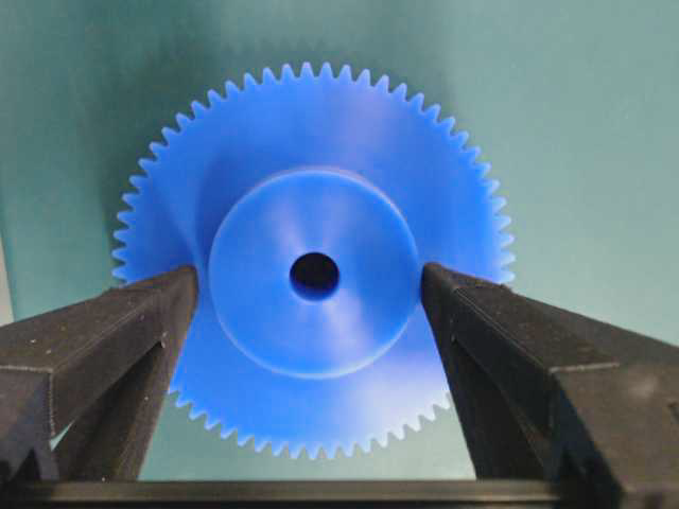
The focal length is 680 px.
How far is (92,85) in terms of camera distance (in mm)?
170

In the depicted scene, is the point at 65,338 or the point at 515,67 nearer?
the point at 65,338

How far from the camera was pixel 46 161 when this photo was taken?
0.171 meters

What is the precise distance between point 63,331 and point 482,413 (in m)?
0.079

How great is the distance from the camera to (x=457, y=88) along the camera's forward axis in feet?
0.566

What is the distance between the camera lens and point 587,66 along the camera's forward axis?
0.564 ft

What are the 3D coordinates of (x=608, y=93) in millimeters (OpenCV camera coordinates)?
(72, -40, 173)

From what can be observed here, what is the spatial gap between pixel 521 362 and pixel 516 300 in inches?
0.95

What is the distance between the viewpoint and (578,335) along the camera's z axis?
10.8 centimetres

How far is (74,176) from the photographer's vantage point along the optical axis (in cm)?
17.1

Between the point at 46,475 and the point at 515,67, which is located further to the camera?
the point at 515,67

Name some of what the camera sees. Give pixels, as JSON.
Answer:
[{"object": "small gear", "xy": [310, 264]}]

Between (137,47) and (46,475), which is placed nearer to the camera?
(46,475)

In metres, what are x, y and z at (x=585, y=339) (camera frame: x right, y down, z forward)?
(0.041, 0.014, 0.107)

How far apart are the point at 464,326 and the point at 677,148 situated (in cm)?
8.6

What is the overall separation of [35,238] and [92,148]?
0.088 ft

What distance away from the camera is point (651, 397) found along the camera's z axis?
91 mm

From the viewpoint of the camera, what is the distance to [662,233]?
17.7 cm
